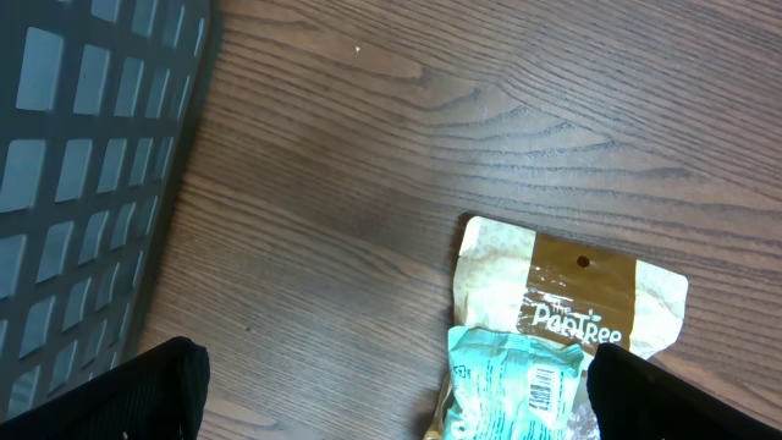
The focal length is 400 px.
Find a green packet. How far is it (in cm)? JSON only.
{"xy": [515, 374], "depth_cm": 23.6}
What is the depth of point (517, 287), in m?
0.24
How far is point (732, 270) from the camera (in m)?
0.27
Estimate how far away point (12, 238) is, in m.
0.14
